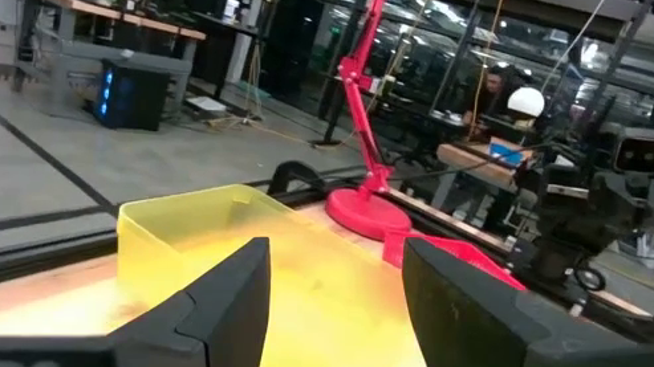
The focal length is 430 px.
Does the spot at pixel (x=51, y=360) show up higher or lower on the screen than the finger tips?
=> The spot at pixel (x=51, y=360) is lower in the shot.
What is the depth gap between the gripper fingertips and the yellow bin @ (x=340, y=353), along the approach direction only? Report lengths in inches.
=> Approximately 8.3 inches.
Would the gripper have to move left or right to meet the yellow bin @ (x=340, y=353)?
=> Right, judging by the image.
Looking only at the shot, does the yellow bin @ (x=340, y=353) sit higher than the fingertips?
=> No.
